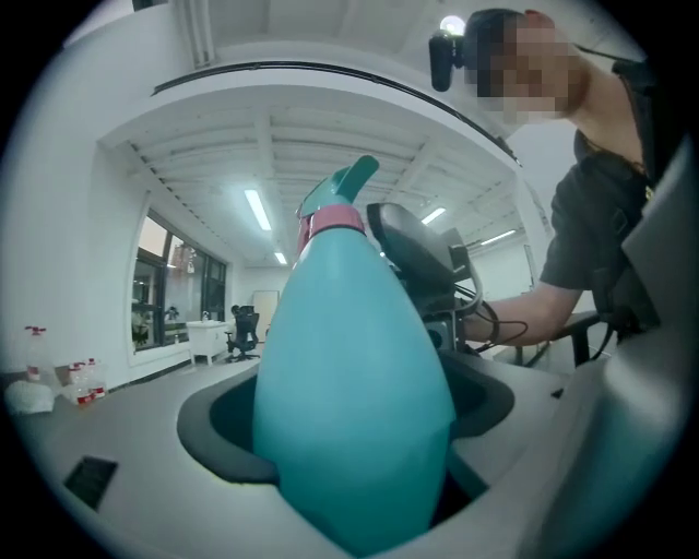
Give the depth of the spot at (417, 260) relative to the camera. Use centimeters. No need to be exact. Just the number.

11

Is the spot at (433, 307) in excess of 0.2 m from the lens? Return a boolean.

false

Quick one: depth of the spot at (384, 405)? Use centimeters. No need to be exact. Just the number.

4

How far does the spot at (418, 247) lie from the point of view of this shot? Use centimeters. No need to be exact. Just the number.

11

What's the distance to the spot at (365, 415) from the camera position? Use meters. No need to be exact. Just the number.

0.04

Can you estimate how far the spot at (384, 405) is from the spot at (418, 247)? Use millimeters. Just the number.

94

